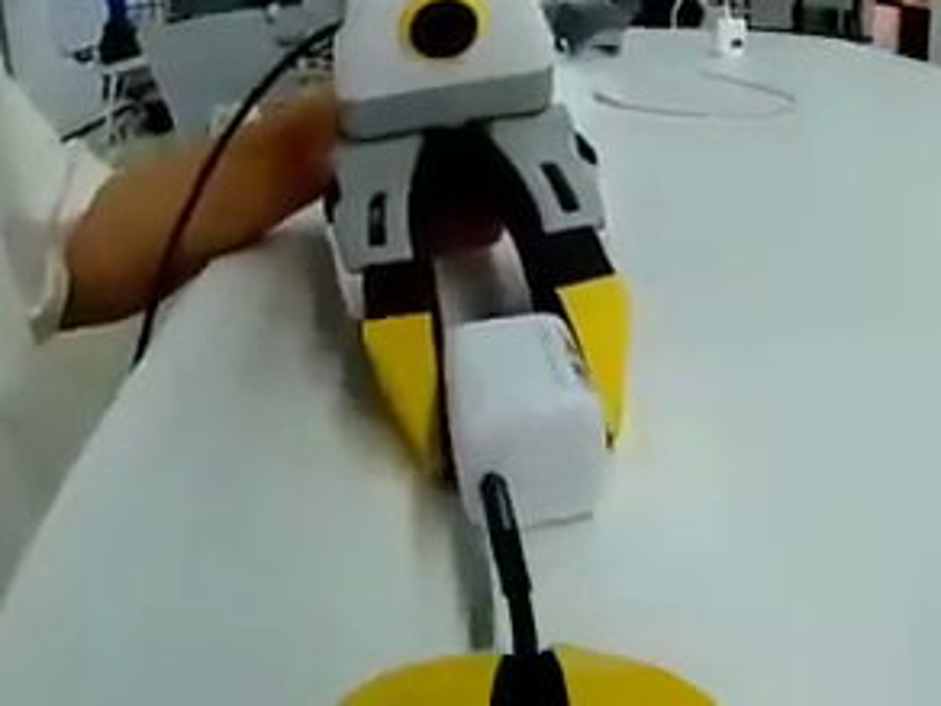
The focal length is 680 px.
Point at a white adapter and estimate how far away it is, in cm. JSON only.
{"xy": [523, 401], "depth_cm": 16.0}
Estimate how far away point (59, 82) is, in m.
4.331
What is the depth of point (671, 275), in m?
0.299
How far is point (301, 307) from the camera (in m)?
0.287
